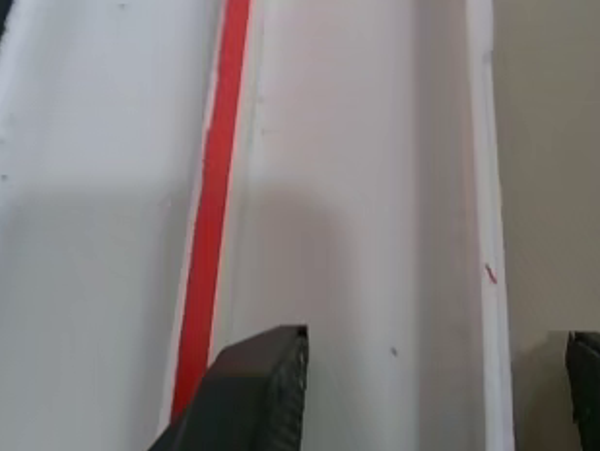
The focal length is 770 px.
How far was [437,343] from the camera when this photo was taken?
0.10m

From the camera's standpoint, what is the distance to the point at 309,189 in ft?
0.39

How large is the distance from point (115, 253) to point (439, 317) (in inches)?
1.94

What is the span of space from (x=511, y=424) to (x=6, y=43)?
0.359 feet

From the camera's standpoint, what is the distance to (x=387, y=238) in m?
0.11

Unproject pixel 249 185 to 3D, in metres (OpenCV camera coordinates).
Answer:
(-0.008, -0.006, 0.120)

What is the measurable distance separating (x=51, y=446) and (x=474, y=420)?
0.185 ft

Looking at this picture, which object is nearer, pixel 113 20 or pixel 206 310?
pixel 206 310

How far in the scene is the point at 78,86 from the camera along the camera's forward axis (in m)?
0.14

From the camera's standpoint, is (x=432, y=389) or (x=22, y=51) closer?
(x=432, y=389)

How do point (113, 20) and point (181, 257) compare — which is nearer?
point (181, 257)

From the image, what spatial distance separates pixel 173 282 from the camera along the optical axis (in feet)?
0.37

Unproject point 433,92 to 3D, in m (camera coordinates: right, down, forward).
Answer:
(0.021, -0.021, 0.121)

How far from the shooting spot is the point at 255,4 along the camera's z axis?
13.6cm

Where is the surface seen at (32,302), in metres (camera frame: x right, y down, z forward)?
(-0.039, 0.011, 0.116)

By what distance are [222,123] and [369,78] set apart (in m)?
0.03

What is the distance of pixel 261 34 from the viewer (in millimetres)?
134

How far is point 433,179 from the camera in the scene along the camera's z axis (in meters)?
0.11

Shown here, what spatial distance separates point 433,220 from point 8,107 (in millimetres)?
74

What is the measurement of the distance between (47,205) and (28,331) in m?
0.02

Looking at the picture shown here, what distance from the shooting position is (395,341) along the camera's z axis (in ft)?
0.34
